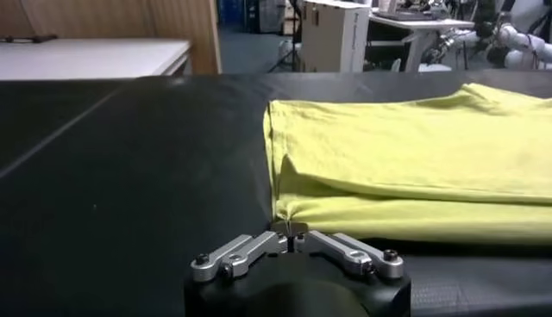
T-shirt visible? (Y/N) Y
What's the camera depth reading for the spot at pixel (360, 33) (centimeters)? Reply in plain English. The camera is 120.9 cm from the spot at pixel (360, 33).
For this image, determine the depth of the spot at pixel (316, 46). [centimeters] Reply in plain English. I'd estimate 157.0 cm.
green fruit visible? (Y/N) N
